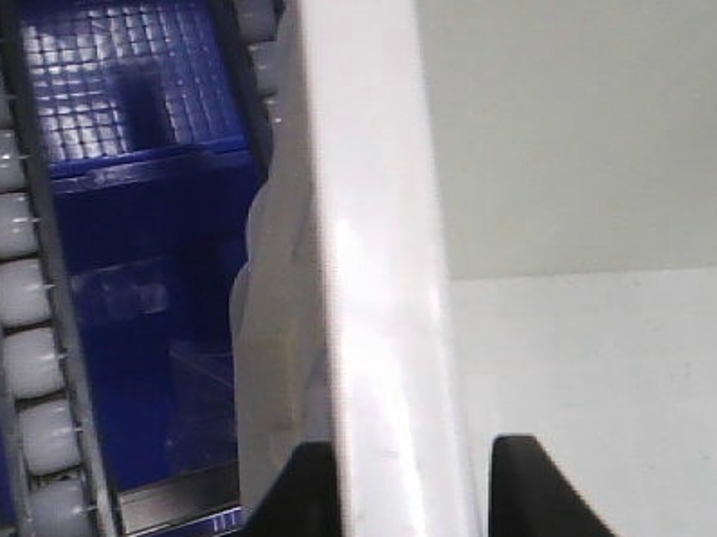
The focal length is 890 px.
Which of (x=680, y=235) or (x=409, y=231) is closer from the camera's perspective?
(x=409, y=231)

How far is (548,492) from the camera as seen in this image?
0.315 feet

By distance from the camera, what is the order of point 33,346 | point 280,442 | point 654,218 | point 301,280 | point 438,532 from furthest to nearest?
point 33,346
point 654,218
point 280,442
point 301,280
point 438,532

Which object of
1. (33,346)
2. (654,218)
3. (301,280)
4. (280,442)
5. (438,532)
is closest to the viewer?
(438,532)

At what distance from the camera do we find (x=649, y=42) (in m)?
0.227

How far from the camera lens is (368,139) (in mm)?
115

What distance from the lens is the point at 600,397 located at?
1.076 feet

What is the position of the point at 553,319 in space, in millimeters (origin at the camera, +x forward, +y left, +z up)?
(341, -76, -20)

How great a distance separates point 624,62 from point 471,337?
0.474 ft

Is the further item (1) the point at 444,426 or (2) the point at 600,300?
(2) the point at 600,300

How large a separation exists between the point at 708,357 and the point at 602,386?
4.5cm

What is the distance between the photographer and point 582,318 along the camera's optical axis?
13.37 inches

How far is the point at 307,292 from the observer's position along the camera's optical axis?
0.494 feet

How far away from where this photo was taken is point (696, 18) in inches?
8.85

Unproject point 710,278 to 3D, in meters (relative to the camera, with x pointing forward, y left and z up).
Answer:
(0.347, -0.140, -0.004)

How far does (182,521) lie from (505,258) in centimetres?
18.2

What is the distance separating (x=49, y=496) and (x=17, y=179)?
0.536ft

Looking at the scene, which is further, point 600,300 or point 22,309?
point 22,309

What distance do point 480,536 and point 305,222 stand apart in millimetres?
65

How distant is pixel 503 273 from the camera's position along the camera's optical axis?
0.341m

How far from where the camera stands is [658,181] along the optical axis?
280mm

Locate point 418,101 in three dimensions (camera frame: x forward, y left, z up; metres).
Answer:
(0.119, -0.008, 0.022)

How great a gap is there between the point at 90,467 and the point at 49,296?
0.084m
